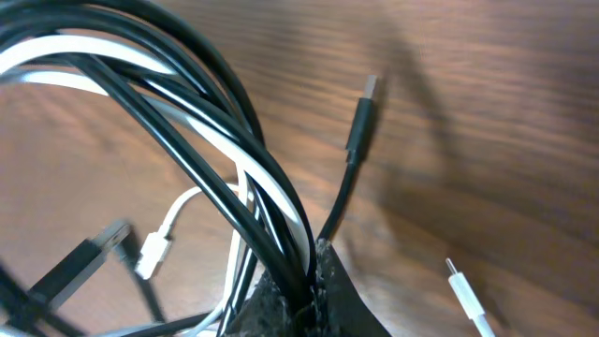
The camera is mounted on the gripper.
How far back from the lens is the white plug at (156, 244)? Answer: Maybe 0.194 m.
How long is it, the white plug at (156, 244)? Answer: Somewhere around 0.028 m.
